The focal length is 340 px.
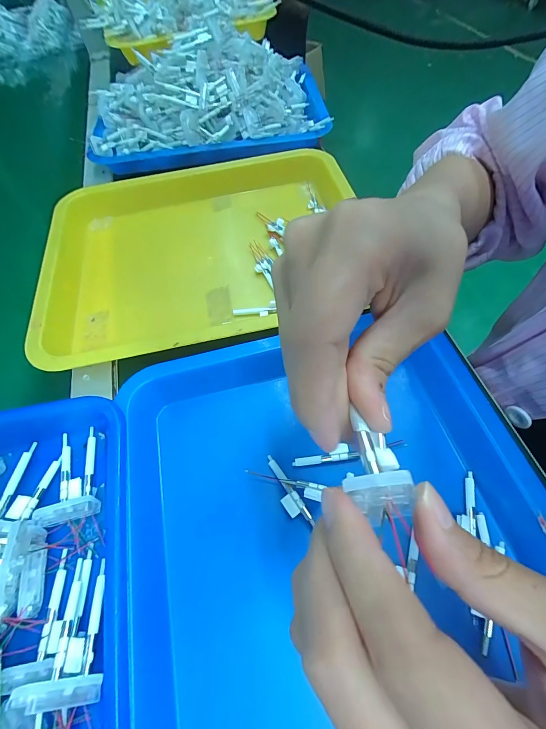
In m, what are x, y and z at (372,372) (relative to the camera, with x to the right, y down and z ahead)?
(0.035, 0.003, 0.120)

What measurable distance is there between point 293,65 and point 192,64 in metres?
0.181

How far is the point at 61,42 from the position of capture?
0.784 meters

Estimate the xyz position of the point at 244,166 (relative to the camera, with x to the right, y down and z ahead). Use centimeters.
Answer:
(-3.5, -24.4, 41.9)

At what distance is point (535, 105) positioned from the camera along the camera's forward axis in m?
0.204

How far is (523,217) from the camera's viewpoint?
0.248 meters

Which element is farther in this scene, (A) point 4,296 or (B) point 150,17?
(A) point 4,296

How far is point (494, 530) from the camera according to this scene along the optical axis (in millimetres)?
213

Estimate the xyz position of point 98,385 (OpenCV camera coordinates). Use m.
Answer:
(-0.156, 0.019, 0.304)

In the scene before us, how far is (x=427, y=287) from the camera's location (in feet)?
0.403

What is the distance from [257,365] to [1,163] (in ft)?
3.417

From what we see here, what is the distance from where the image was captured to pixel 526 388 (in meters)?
0.253

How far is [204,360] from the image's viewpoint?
0.891ft

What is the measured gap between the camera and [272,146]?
1.494 feet

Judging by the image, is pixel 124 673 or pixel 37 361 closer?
pixel 124 673

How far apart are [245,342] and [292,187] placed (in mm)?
266

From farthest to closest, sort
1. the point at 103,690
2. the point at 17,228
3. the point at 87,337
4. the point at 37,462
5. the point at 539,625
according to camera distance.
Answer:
1. the point at 17,228
2. the point at 87,337
3. the point at 37,462
4. the point at 103,690
5. the point at 539,625

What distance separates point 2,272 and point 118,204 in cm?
87.7

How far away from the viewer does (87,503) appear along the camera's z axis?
21.8 cm

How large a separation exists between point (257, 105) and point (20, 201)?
859 mm

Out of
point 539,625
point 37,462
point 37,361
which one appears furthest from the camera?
point 37,361

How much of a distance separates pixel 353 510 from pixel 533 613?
5.0 cm

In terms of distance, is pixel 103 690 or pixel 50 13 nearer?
pixel 103 690
